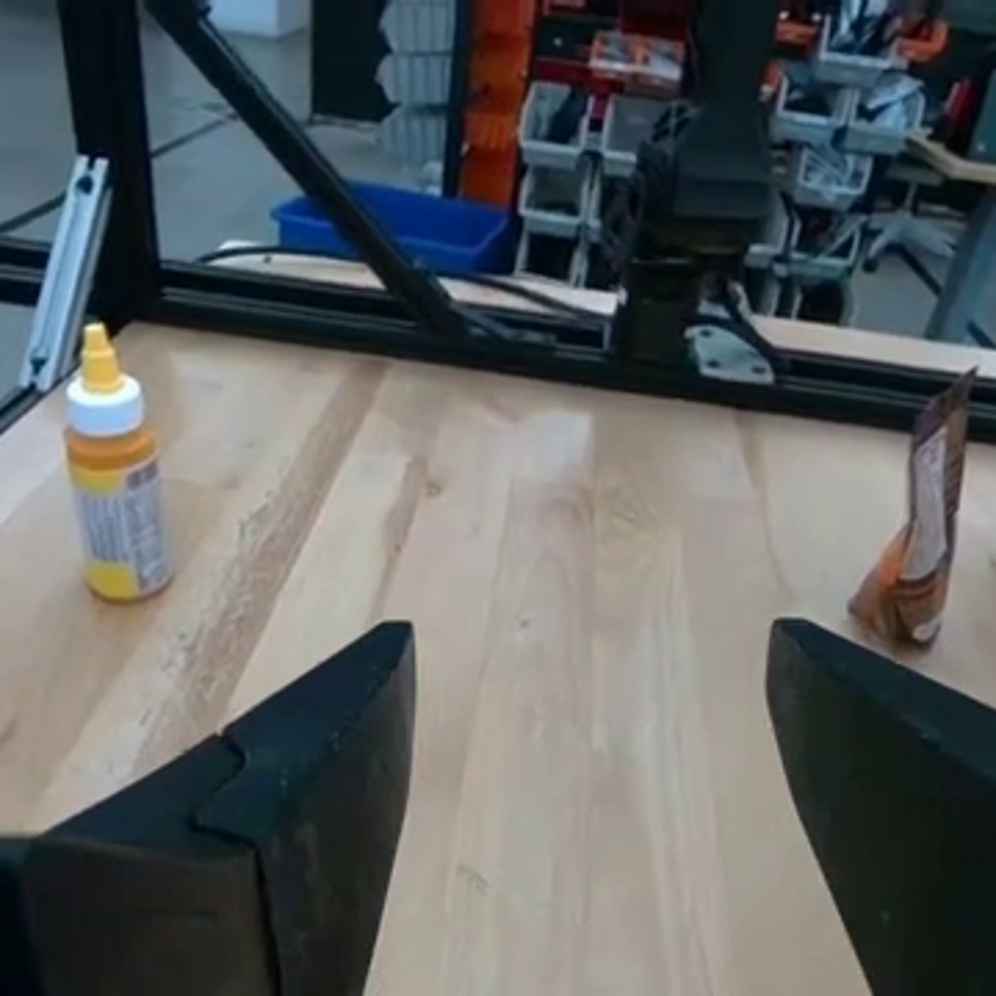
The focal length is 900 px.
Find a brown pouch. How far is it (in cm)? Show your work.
Pixel: (900, 598)
Edges: (887, 636), (968, 409)
Span in pixels = sqrt((968 - 887)^2 + (636 - 409)^2) = 241 px
Actual span ≈ 10.8 cm
Distance = focal length * actual span / span in pixels = 900 * 10.8 / 241 = 40.3 cm
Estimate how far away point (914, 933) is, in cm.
7.5
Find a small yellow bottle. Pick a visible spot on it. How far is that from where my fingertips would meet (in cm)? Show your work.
Where the fingertips would meet: pixel (589, 658), depth ≈ 10.9 cm
Small yellow bottle: pixel (114, 460), depth ≈ 34.7 cm
Ahead = object depth - fingertip depth = 34.7 - 10.9 = 23.8 cm
Right of the fingertips ≈ -16.2 cm
Down from the fingertips ≈ -3.6 cm
Distance = sqrt(ahead^2 + right^2 + down^2) = sqrt(23.8^2 + (-16.2)^2 + (-3.6)^2) = 29.0 cm
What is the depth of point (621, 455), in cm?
53.9
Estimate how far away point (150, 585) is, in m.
0.386
